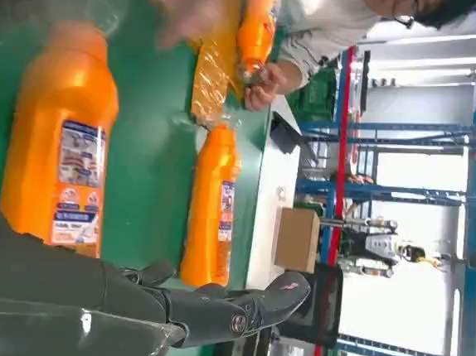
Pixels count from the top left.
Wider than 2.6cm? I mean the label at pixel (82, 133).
yep
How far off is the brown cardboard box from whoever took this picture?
125.9cm
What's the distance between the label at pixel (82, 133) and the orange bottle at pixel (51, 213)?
6.9cm
